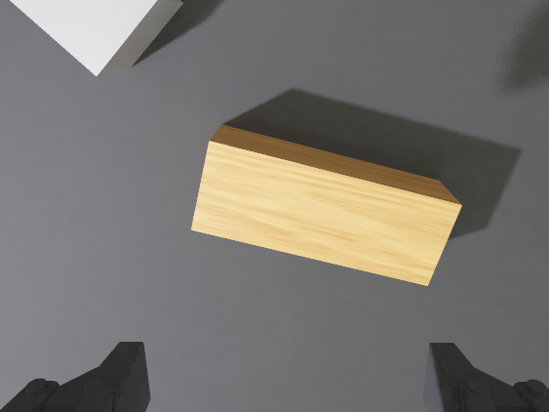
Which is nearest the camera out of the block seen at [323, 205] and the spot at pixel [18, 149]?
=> block seen at [323, 205]
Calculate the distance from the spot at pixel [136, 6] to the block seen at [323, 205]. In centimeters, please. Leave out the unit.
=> 12.6
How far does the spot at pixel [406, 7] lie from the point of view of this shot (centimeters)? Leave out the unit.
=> 23.0
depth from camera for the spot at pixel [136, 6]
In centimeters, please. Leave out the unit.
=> 19.4
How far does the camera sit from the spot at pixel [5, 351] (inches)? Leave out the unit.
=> 12.7
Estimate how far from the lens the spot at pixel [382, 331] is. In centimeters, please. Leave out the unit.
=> 30.5
